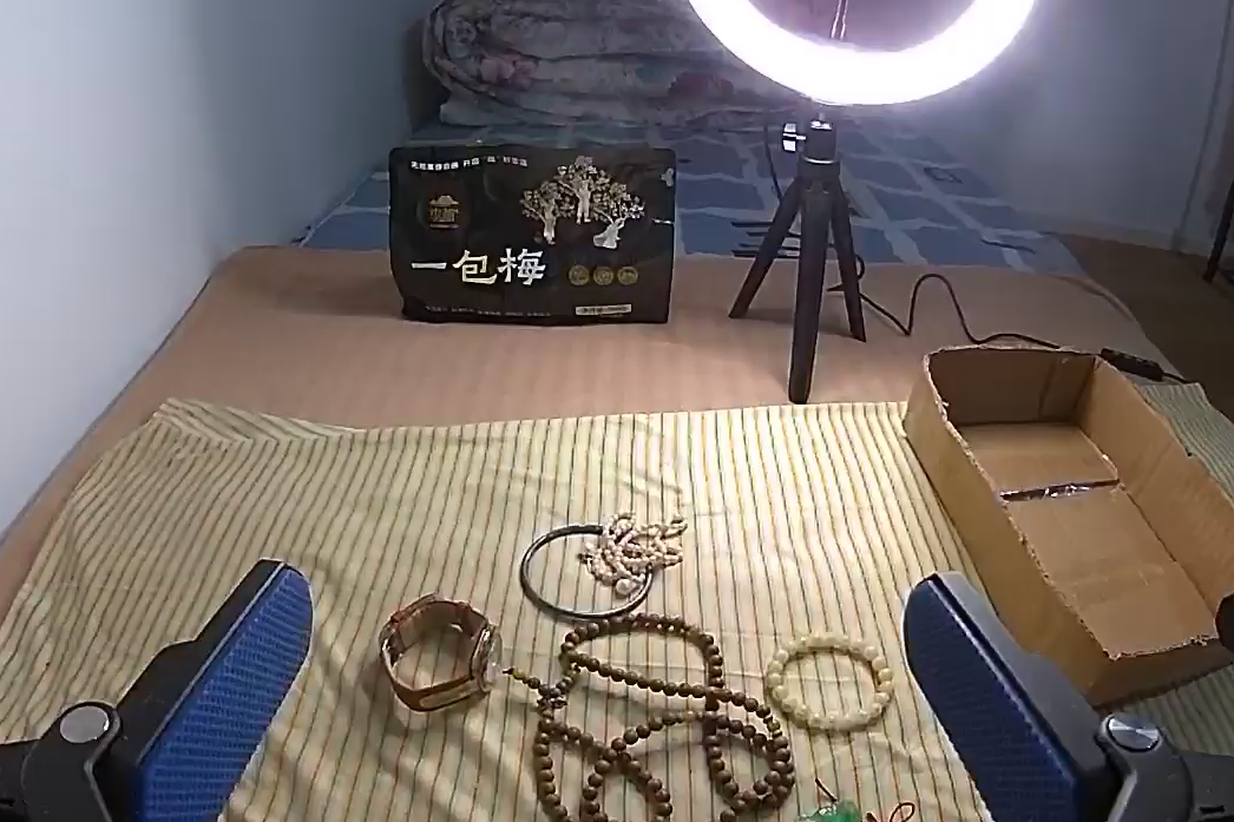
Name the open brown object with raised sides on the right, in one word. Box
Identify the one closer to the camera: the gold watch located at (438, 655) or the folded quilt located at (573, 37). gold watch
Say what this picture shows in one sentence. Two blue gripper fingers reach over a striped cloth on a bed holding beaded jewellery, a bangle and a watch, with a cardboard box, a black packet and a lit ring light nearby.
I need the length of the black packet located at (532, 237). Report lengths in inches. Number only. 8.9
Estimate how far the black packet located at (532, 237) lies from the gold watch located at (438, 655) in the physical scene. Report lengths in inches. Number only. 13.5
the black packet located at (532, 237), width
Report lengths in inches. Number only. 5.6
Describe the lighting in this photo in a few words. Dim room, bright glare at the top
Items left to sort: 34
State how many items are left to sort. 34 items
